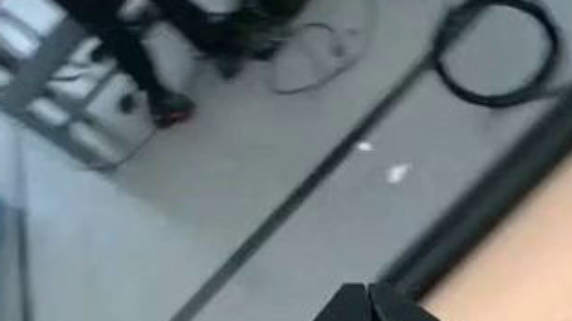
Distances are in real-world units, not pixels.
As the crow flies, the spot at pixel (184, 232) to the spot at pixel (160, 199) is 0.26 m.
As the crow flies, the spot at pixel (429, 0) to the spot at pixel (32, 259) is 2.04 m.
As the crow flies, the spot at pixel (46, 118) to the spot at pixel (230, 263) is 1.20 m.
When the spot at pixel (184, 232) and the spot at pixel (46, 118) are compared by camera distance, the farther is the spot at pixel (46, 118).
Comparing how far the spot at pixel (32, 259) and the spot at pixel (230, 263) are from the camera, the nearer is the spot at pixel (230, 263).
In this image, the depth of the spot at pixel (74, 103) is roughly 2.71 m.
